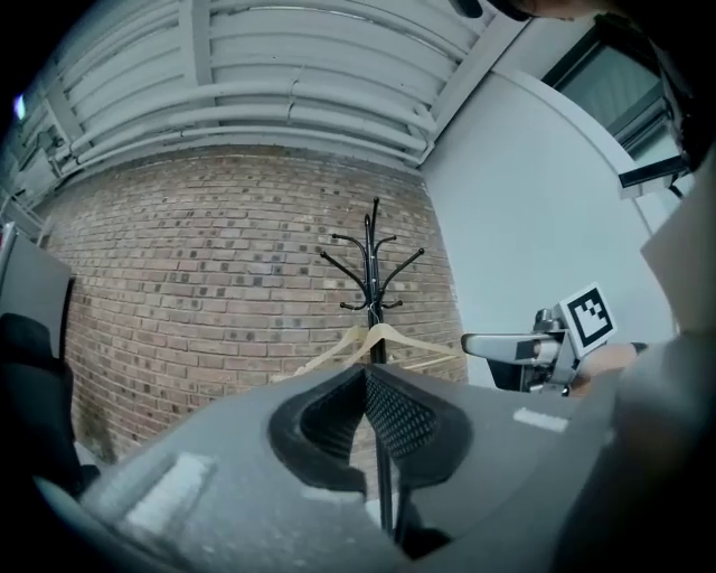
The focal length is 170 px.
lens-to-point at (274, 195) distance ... 80.5 cm.
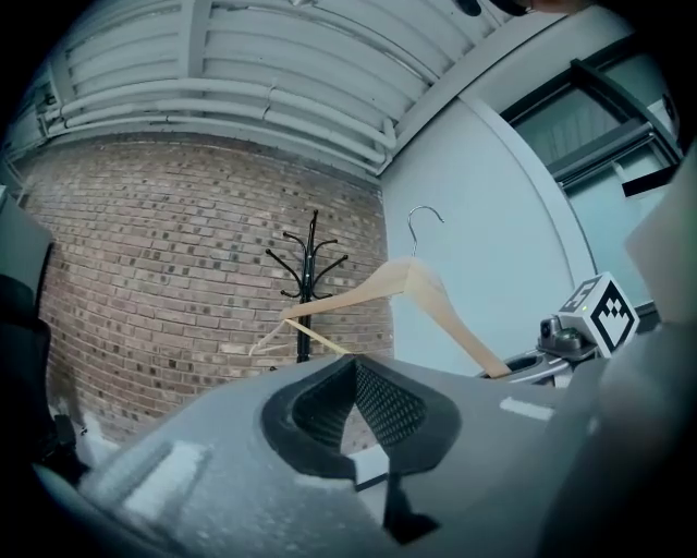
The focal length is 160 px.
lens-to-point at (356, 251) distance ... 113.4 cm.
